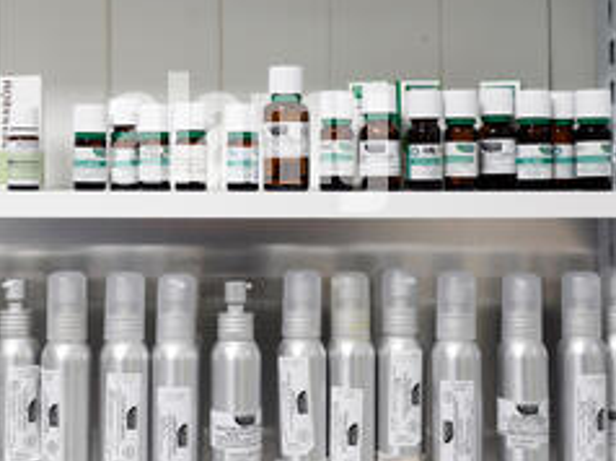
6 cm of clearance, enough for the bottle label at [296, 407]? yes
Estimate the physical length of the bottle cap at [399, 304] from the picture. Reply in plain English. Roughly 5 cm.
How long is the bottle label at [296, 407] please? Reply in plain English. Around 7 cm, longest side.
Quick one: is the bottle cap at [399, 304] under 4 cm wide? yes
